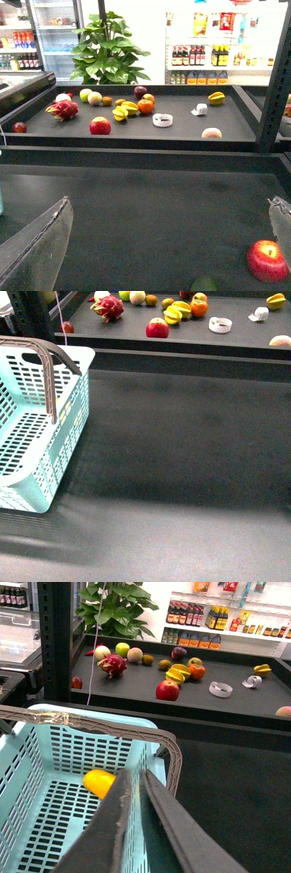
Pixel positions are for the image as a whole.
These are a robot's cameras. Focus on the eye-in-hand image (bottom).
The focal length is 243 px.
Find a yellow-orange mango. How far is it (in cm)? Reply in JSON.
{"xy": [99, 782], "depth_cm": 55.7}
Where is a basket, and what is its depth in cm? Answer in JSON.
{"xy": [8, 806], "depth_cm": 42.9}
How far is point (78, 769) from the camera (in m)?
0.612
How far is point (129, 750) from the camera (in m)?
0.570
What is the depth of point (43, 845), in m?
0.478
